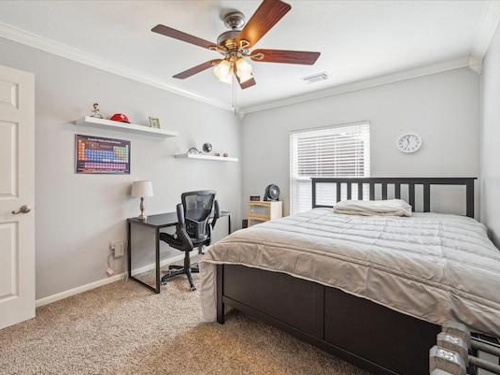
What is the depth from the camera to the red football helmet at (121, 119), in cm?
290.0
